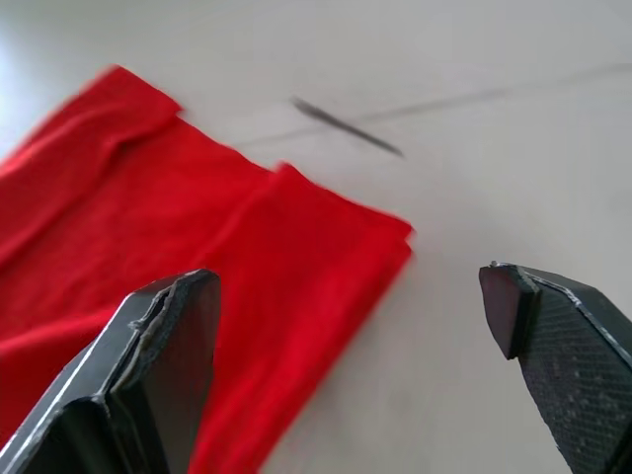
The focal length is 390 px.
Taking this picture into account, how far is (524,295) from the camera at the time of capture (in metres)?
0.079

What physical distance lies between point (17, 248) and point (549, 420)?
0.231 meters

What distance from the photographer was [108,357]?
0.192ft

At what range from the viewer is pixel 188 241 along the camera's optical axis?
0.190 meters

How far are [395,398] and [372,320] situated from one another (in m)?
0.030

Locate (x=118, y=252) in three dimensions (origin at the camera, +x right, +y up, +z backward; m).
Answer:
(-0.098, -0.009, -0.190)

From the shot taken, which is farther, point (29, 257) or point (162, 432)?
point (29, 257)

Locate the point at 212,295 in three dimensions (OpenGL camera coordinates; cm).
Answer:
(-2.4, -1.4, -9.0)

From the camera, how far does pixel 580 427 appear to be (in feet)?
0.220

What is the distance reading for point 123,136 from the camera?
8.72 inches

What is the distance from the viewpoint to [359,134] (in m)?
0.211

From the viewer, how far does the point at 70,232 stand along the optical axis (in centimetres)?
19.9

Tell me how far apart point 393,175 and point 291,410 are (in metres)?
0.119

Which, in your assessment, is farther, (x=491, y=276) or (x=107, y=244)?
(x=107, y=244)

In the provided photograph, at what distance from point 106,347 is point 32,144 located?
0.214 metres

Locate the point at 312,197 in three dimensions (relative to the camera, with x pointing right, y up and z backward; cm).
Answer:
(-0.2, 1.8, -18.7)

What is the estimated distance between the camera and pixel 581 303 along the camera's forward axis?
2.63 inches

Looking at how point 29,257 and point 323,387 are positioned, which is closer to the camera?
point 323,387

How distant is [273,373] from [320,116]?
0.468ft

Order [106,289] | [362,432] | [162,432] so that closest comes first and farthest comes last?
[162,432] < [362,432] < [106,289]

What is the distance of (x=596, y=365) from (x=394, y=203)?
0.128 meters

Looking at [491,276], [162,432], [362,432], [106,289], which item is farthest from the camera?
[106,289]

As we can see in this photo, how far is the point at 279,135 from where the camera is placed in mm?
216
